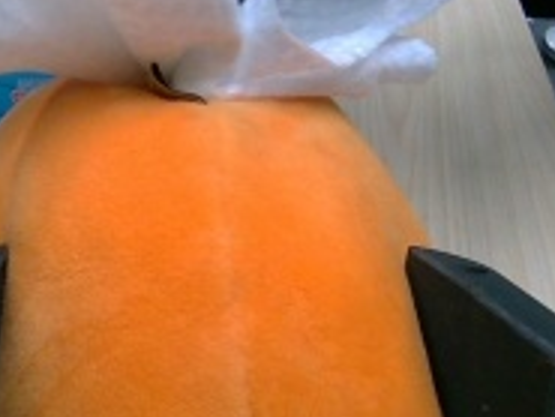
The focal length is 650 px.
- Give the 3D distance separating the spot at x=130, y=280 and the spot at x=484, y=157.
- About 221 mm apart.
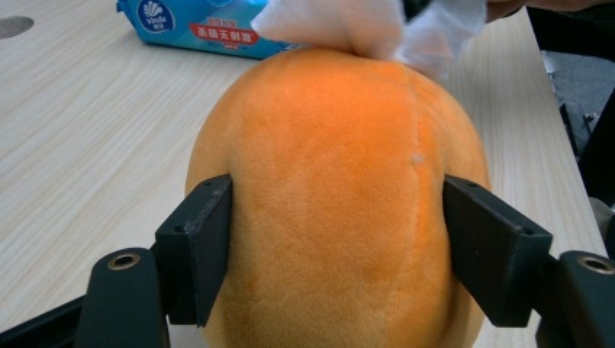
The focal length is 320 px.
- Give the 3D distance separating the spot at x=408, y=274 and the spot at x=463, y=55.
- About 279 mm apart.
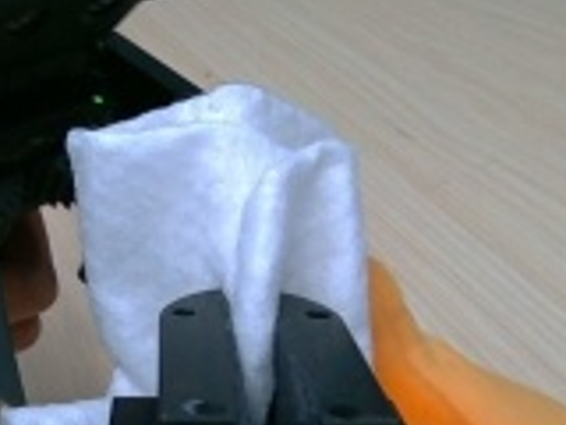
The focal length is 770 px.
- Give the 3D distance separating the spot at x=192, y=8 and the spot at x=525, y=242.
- About 288 mm apart.
